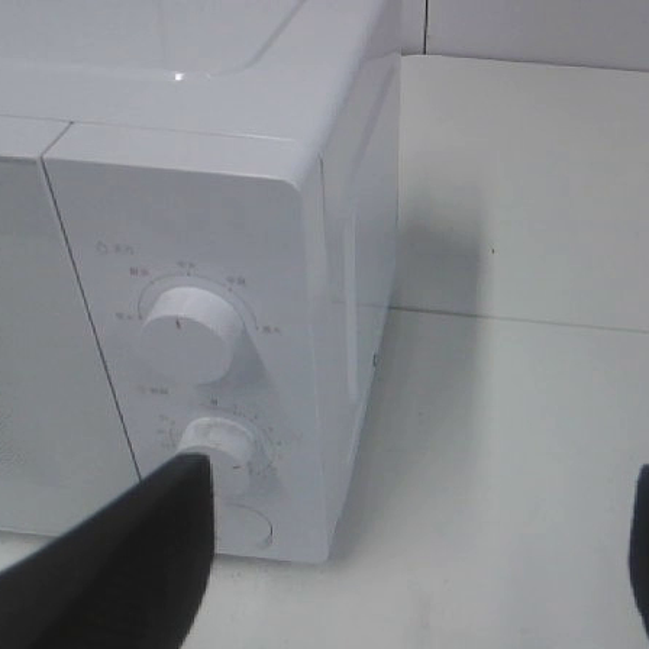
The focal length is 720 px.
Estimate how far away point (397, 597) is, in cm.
39.5
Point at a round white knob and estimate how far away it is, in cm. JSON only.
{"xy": [193, 329], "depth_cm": 27.6}
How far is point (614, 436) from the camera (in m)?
0.49
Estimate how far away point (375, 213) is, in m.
0.45
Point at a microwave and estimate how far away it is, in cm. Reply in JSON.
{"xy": [184, 160], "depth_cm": 25.8}
